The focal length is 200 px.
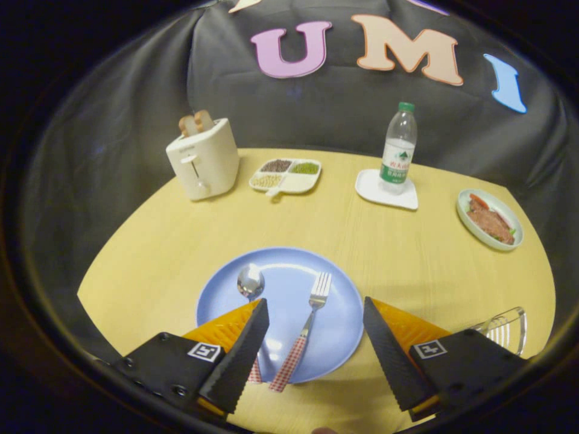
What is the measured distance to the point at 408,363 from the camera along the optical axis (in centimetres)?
4.8

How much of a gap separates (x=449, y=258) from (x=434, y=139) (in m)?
0.431

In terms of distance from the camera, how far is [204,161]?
0.376 meters

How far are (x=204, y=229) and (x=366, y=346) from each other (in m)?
0.339

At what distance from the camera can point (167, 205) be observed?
43.6 cm

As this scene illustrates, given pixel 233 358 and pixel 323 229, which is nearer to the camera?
pixel 233 358

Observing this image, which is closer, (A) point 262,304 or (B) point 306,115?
(A) point 262,304

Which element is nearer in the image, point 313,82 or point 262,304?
point 262,304

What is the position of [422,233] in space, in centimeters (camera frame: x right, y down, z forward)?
(22.7, 3.1, 28.4)

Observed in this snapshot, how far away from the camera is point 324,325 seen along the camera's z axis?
19.5cm

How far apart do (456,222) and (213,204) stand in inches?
20.09

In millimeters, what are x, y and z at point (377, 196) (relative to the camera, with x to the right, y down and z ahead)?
(175, -48, 365)

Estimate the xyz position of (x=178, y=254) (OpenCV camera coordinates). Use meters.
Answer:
(-0.204, 0.074, 0.311)

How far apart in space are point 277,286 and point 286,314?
4.5cm

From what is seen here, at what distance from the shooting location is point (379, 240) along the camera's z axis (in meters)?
0.288

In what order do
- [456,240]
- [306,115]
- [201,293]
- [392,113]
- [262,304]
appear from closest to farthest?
[262,304] < [201,293] < [456,240] < [392,113] < [306,115]

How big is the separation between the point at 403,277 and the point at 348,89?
1.832ft

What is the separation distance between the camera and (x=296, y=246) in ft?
0.986

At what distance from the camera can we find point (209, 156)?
0.372 metres

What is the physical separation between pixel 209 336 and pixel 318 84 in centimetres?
65.1

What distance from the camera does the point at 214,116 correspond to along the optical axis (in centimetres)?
65.8

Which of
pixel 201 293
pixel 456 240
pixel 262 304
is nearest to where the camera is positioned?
pixel 262 304

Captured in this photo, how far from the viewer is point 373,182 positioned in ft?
1.336
